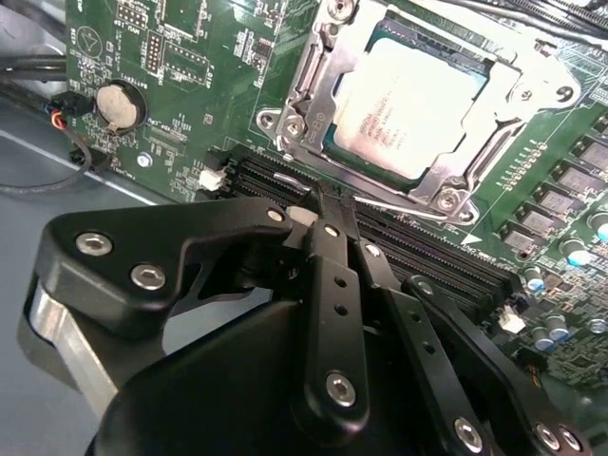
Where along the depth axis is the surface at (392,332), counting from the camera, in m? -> Roughly 0.089 meters.
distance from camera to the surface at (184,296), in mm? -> I'd estimate 92 millimeters.
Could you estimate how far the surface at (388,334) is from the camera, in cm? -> Approximately 9.1 centimeters.
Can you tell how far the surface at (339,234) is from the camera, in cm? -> Maybe 12.1 centimeters.
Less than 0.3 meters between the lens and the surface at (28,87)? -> yes
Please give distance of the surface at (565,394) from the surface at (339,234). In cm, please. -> 16.9 centimeters or so.
